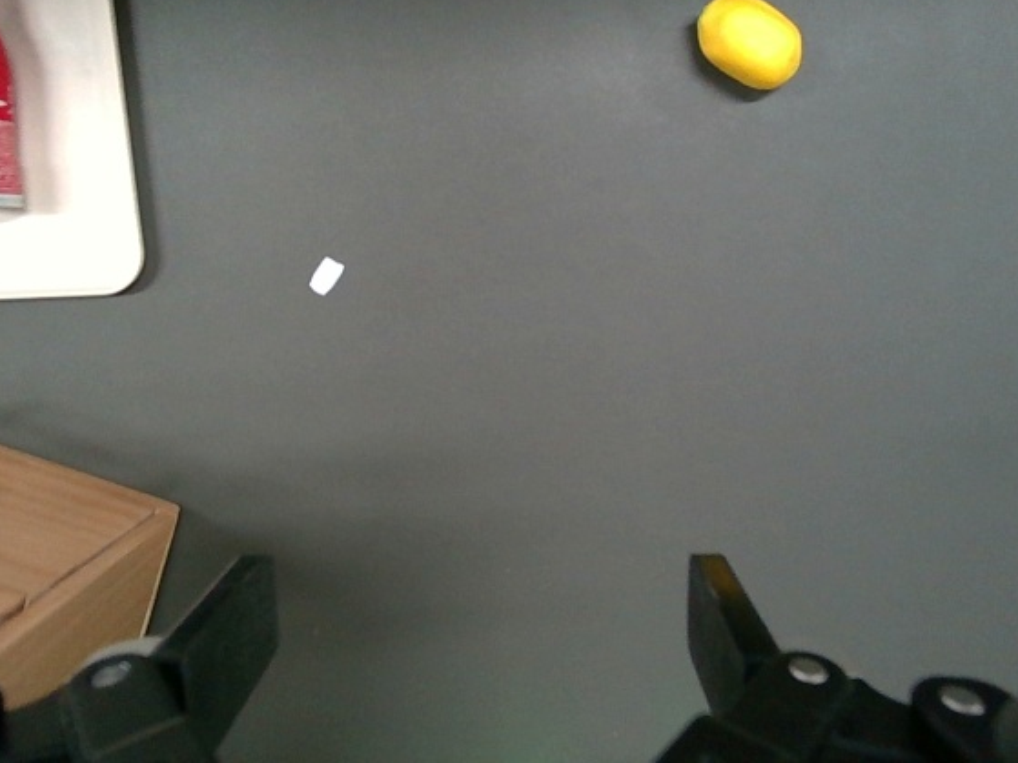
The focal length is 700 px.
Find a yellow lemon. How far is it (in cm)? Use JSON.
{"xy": [751, 39], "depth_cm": 49.8}
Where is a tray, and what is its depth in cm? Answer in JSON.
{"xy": [75, 244], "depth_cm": 56.3}
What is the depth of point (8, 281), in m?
0.569
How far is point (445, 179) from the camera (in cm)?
55.6
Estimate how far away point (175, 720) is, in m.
0.082
